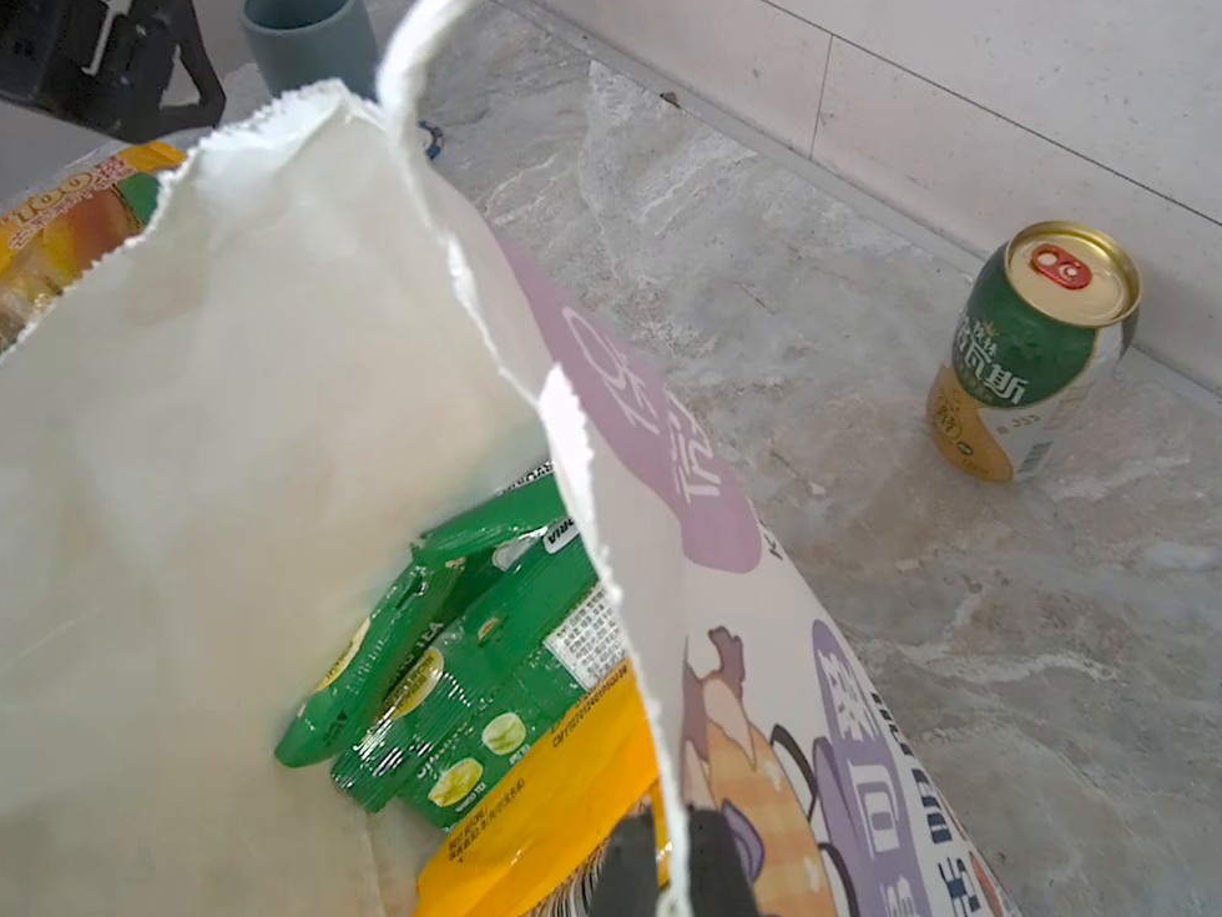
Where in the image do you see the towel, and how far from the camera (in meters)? I'd need a view that shows the towel, and this one doesn't.
Give the depth of the grey-blue cup relative to the camera. Measure in meters. Roughly is fine. Reply in plain English. About 0.57 metres from the camera.
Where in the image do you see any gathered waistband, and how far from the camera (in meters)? I'd need a view that shows the gathered waistband, and this one doesn't.
Where in the image can you see a green packet? column 474, row 655
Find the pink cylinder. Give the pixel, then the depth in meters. There isn't a pink cylinder in this view.
Find the green-gold can and give the pixel. column 1035, row 349
